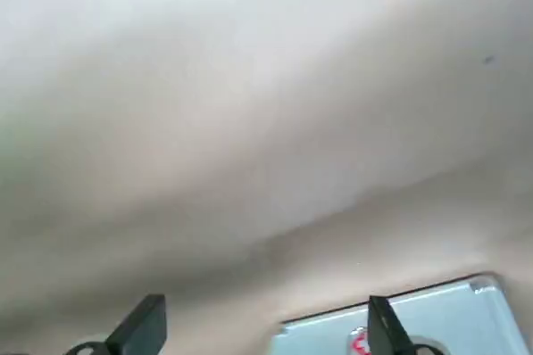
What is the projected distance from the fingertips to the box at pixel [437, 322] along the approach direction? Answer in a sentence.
In the gripper's forward direction, the gap from the tips to the box at pixel [437, 322] measures 14.1 cm.
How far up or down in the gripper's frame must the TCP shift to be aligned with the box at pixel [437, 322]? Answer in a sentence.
In the tool frame, the vertical correction needed to align with the box at pixel [437, 322] is 8.6 cm down.
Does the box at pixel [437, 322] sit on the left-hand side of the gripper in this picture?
No.
